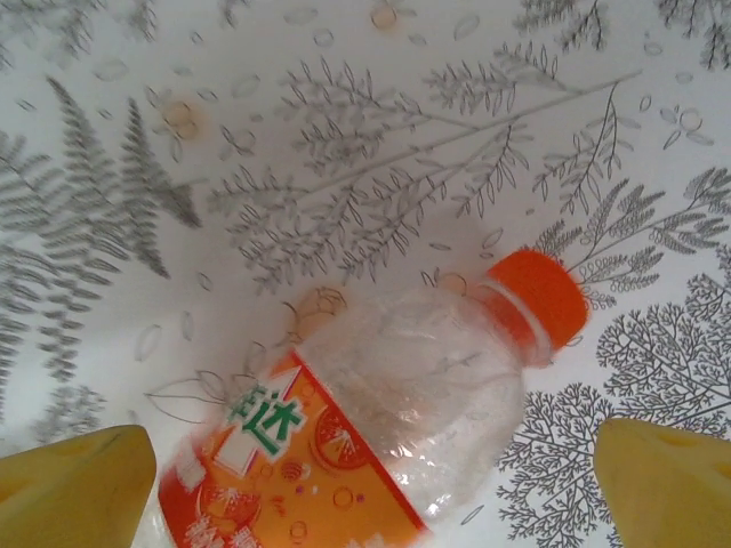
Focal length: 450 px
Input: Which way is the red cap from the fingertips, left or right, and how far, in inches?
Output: 1.7 inches to the right
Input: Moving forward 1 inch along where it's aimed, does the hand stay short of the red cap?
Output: yep
